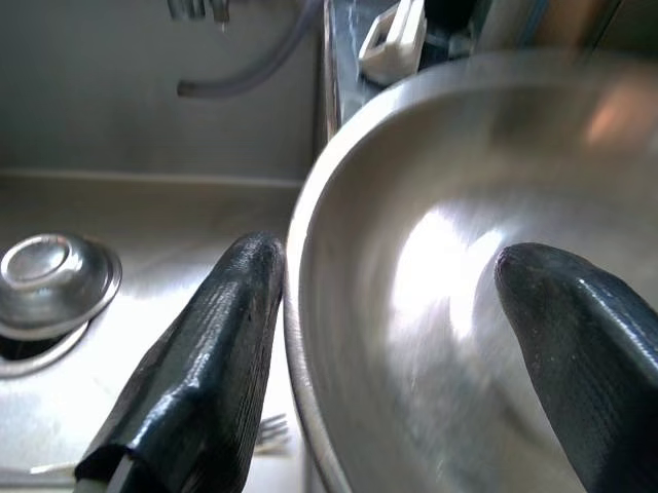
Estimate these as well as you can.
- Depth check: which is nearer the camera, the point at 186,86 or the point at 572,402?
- the point at 572,402
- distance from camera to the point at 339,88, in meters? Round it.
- around 0.23 metres
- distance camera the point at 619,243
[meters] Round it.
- around 0.15 metres
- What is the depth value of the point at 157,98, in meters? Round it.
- around 0.44 metres
